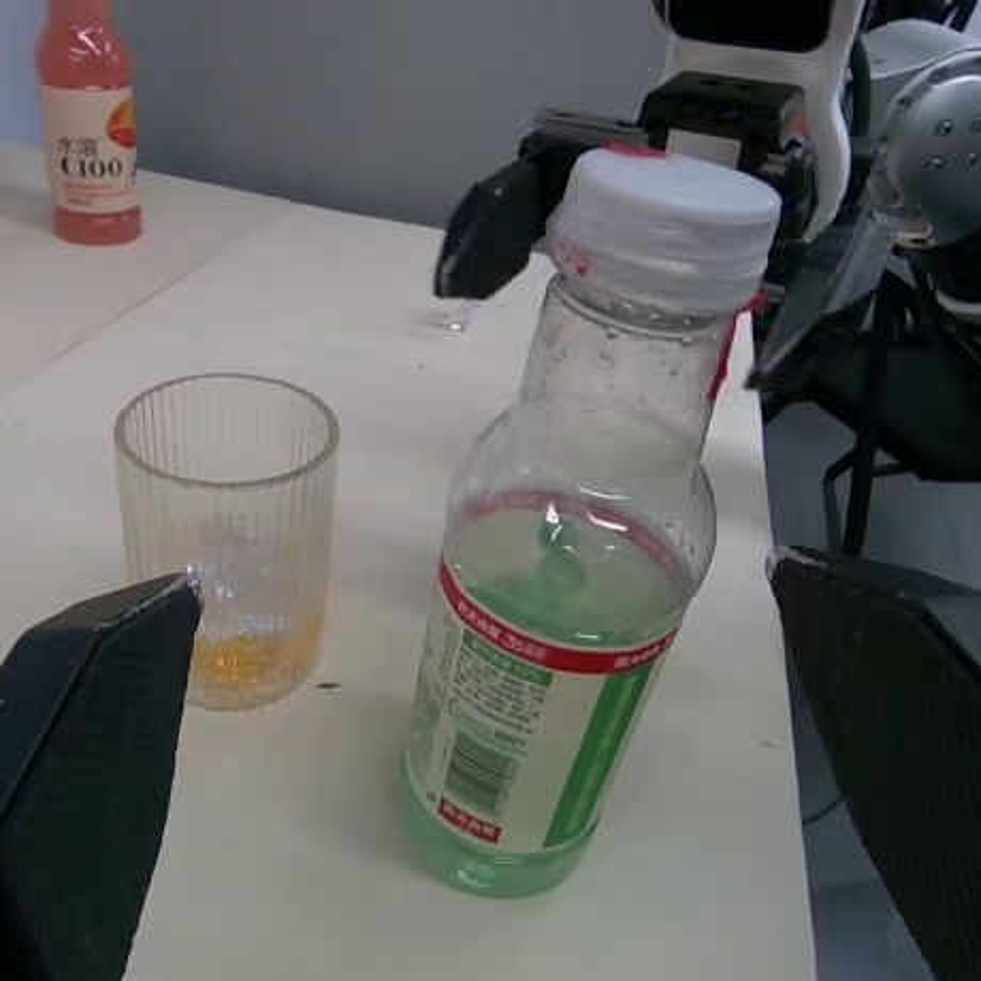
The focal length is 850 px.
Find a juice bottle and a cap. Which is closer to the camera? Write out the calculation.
Juice bottle: pixel (84, 65), depth ≈ 55.4 cm
Cap: pixel (662, 229), depth ≈ 14.7 cm
Depths: 14.7 < 55.4
Closer: cap
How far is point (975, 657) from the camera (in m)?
0.068
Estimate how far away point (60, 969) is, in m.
0.064
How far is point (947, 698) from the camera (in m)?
0.069
